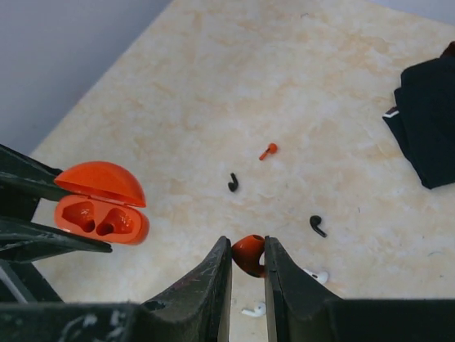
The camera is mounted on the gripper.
| front-most of the glossy orange-red charging case @ (99, 213), the white earbud @ (252, 312) | glossy orange-red charging case |
| the glossy orange-red charging case @ (99, 213) span across (cm) | 4.7 |
| the tiny black earbud @ (314, 221) → the white earbud @ (252, 312) length (cm) | 14.5 |
